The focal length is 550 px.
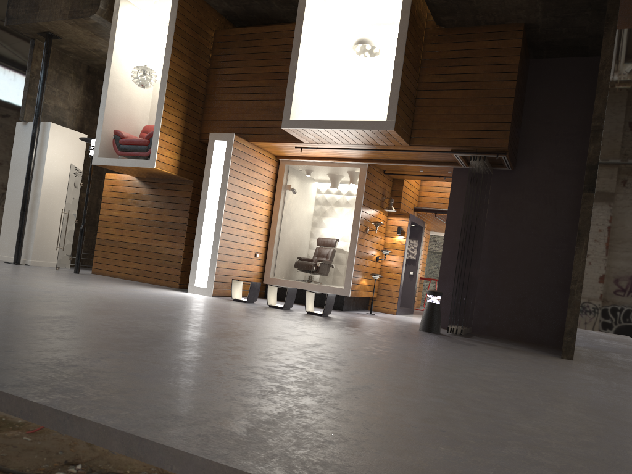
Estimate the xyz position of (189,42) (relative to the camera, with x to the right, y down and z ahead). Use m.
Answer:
(-2.45, -4.28, 10.56)

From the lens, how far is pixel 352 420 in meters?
2.82

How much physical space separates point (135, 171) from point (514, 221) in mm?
7332

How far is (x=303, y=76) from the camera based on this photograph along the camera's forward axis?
31.1ft

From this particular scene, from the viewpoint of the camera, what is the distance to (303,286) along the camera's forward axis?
1136 cm

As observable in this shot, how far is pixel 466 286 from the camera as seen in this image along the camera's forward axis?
9.25 meters

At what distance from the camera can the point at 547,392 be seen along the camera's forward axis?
456cm

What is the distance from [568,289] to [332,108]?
5.48 meters

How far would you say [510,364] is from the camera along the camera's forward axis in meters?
6.10

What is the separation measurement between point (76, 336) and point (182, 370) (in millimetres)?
1206

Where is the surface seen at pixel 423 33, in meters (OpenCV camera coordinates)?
(1.81, -3.91, 9.25)

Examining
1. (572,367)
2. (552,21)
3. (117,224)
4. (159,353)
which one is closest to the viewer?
(159,353)

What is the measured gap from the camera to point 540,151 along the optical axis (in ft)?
31.9

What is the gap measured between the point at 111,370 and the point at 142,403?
0.71 meters

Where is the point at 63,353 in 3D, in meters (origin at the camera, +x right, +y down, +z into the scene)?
(-1.61, 0.57, 3.50)

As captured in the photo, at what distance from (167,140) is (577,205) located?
24.6 ft

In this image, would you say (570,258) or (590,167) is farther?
(570,258)

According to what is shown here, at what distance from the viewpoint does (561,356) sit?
757 cm

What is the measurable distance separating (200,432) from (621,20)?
14.4 m

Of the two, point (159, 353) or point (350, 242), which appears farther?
point (350, 242)

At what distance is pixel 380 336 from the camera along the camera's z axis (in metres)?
7.26

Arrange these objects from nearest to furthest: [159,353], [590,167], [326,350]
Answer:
[159,353]
[326,350]
[590,167]
